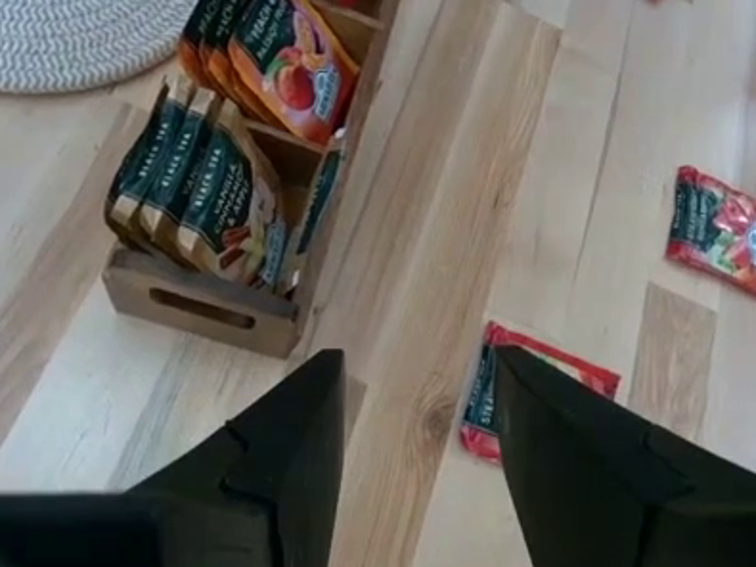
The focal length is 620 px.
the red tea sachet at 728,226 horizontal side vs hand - Right
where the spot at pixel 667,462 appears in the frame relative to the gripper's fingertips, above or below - Below
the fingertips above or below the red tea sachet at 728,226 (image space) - Below
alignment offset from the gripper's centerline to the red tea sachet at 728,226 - 0.206 m to the right; 0.047 m down
